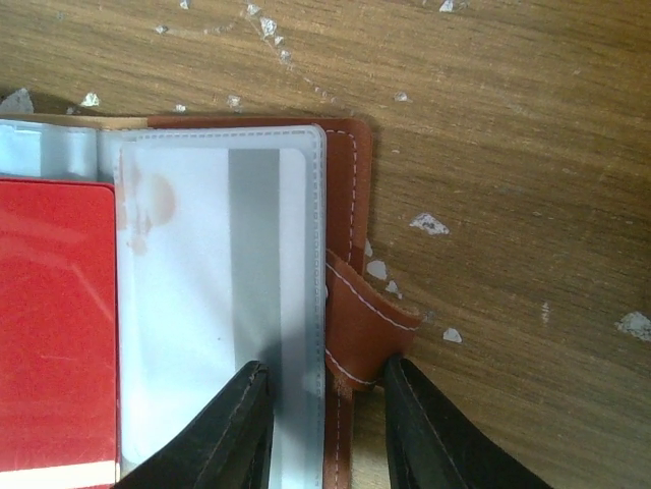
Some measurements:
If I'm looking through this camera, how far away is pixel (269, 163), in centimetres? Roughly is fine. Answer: 9 centimetres.
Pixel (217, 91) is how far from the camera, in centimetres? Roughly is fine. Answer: 10 centimetres.
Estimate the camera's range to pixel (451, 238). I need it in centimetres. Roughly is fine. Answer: 9 centimetres.
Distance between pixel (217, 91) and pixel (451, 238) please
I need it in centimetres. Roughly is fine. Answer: 7 centimetres.
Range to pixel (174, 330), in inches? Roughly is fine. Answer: 4 inches.
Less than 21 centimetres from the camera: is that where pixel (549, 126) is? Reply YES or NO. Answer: YES.
